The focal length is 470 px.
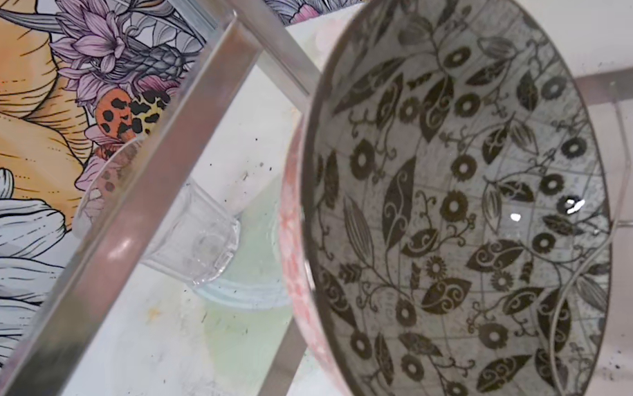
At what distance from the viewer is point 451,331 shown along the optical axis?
0.502 ft

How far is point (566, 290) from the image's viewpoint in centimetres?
14.3

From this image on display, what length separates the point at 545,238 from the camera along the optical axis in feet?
0.51

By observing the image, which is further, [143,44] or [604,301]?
[143,44]

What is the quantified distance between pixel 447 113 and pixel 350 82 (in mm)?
47

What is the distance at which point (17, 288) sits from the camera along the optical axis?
1.923 ft

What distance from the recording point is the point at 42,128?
1.988ft

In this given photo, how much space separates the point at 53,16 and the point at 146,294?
0.32 meters

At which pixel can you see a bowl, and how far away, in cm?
(454,226), 16.6 cm

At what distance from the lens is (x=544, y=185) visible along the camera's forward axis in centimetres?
15.4

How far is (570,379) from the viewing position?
0.416 feet

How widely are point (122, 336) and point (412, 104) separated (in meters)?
0.40

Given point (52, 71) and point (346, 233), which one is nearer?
point (346, 233)

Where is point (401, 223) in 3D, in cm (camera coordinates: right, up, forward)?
(3.0, -0.9, 15.9)

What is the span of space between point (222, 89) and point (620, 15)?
240 millimetres

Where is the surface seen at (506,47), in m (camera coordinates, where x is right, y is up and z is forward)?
(0.056, 0.041, 0.137)

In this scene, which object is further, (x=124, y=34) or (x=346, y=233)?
(x=124, y=34)

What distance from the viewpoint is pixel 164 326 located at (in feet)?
1.37
